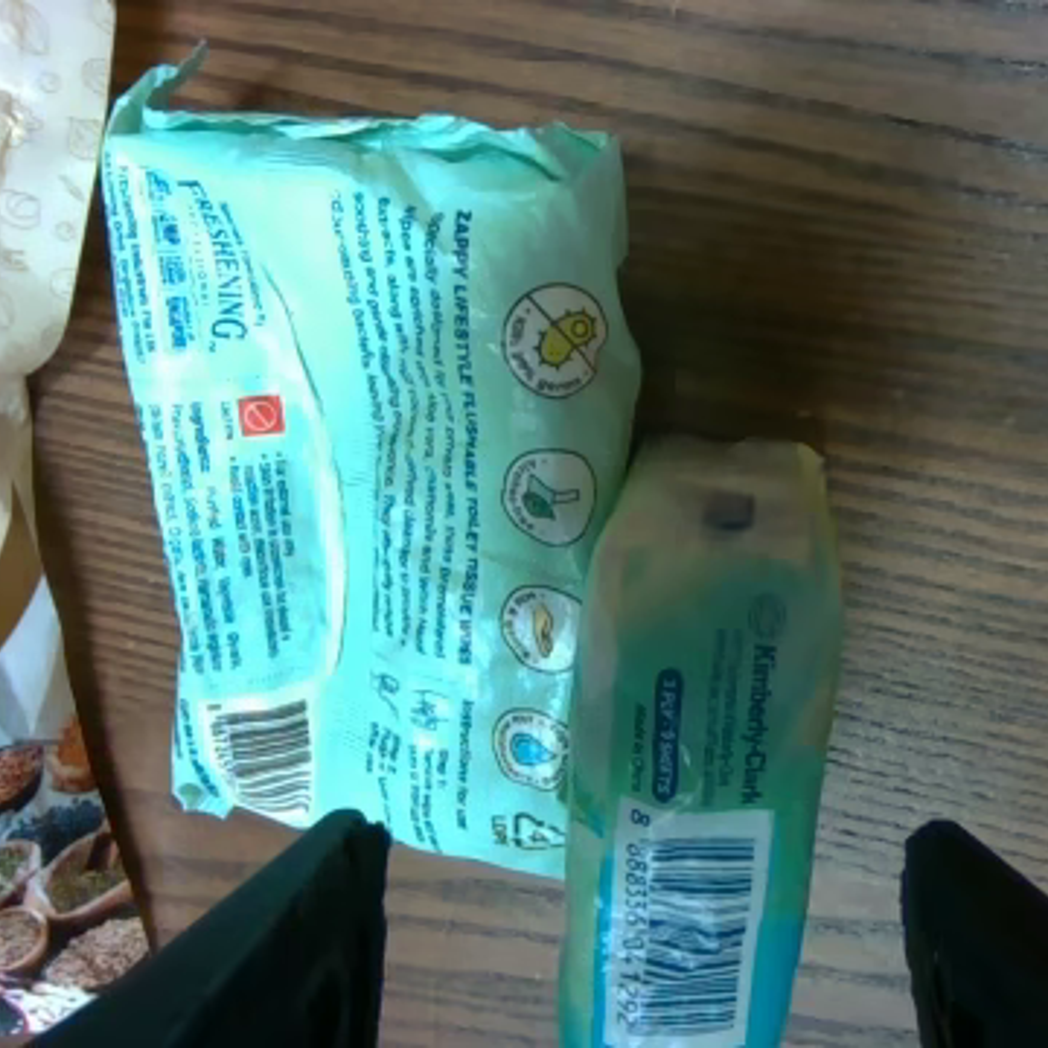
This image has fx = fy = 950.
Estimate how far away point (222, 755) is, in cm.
14.5
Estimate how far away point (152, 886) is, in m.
0.190
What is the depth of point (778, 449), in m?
0.131
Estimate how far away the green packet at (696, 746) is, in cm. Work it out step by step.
Physical span: about 2.6 cm
Opposite edges: (575, 736), (824, 757)
Span in the image = sqrt((824 - 575)^2 + (757 - 736)^2) = 250 px
Distance = focal length * physical span / span in the image = 950 * 2.6 / 250 = 9.9 cm
